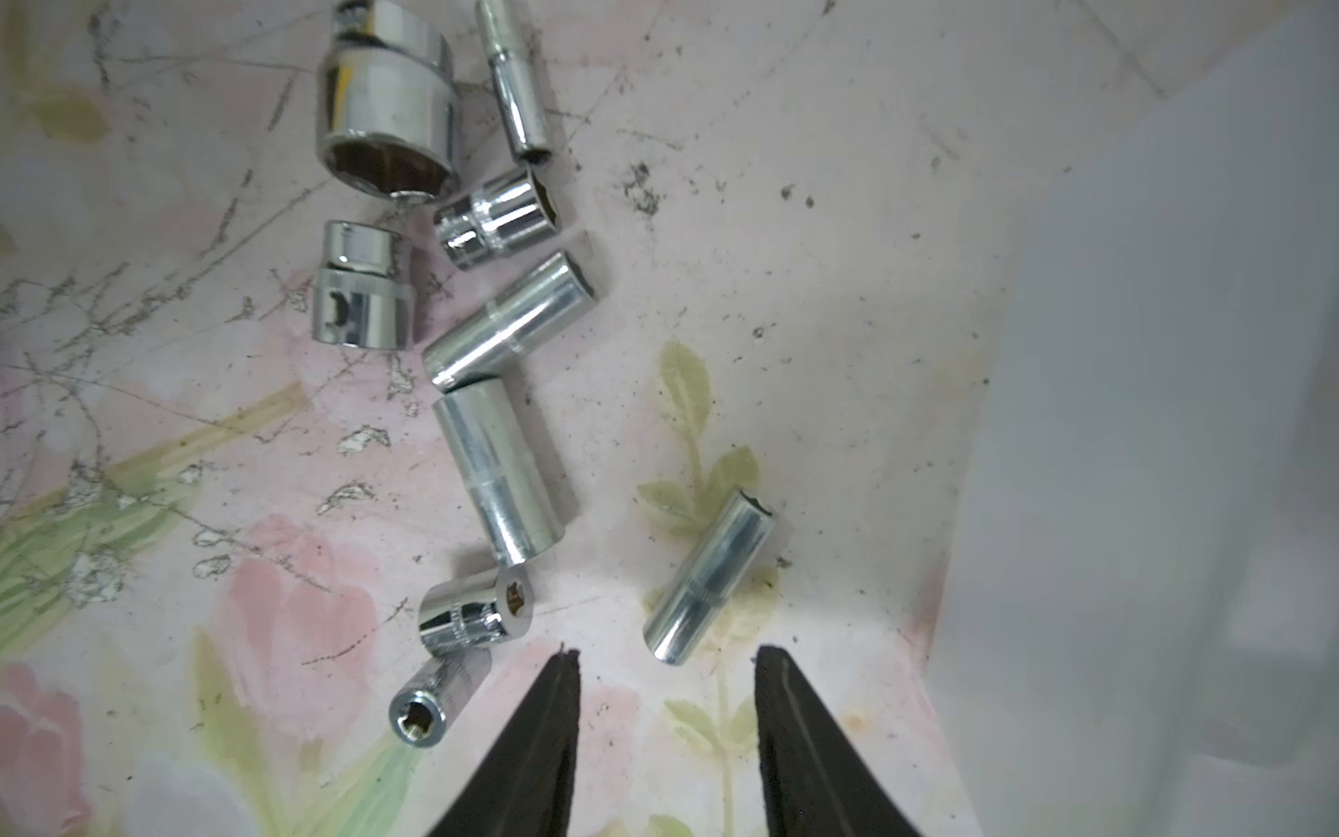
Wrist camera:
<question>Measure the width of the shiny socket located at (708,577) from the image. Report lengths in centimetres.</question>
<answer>1.5 cm.</answer>
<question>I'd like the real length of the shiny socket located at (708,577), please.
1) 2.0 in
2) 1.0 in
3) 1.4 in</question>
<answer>1) 2.0 in</answer>
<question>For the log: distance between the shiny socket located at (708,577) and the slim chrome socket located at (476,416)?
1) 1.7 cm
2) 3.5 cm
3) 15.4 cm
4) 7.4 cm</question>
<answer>4) 7.4 cm</answer>
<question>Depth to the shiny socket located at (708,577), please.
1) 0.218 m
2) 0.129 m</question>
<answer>2) 0.129 m</answer>
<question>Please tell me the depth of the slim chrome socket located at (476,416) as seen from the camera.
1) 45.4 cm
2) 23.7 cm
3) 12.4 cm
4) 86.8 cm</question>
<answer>3) 12.4 cm</answer>
